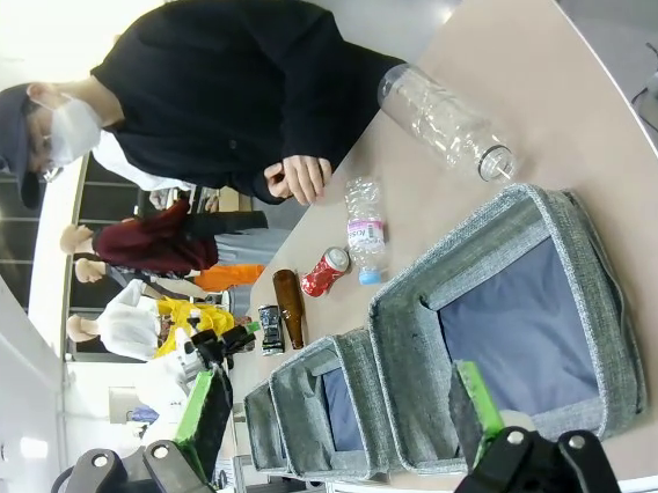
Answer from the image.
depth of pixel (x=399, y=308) 527 mm
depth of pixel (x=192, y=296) 3153 mm
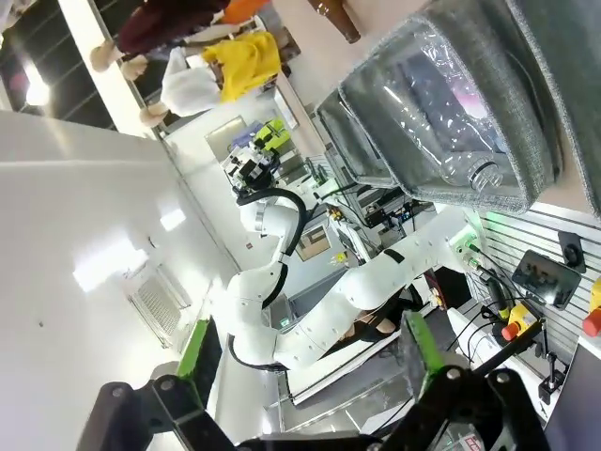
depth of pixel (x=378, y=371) 3838 mm
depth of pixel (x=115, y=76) 4795 mm
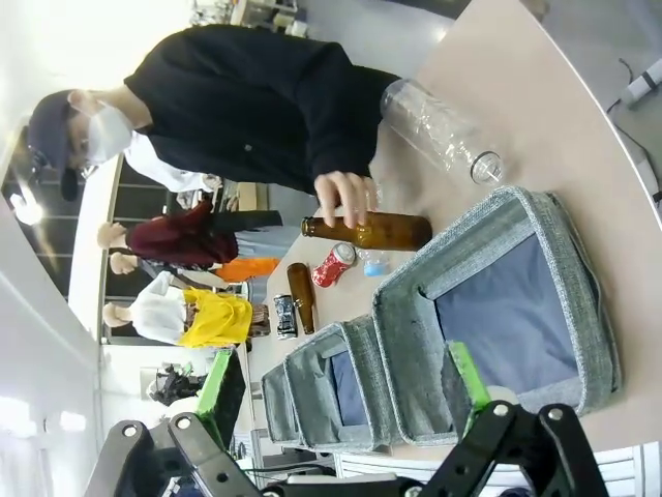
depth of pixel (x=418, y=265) 455 mm
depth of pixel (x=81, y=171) 647 mm
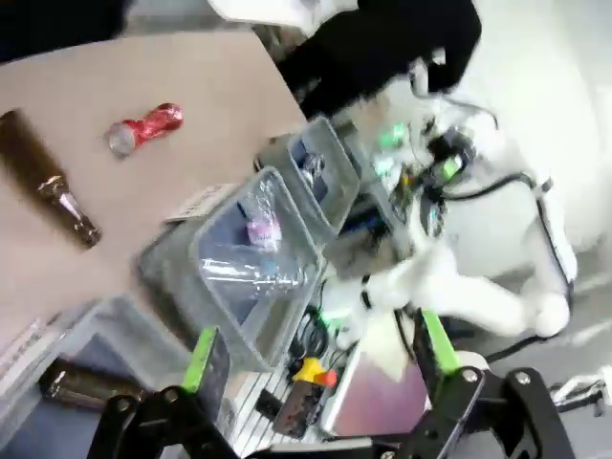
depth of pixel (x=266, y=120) 801 mm
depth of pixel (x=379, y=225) 2149 mm
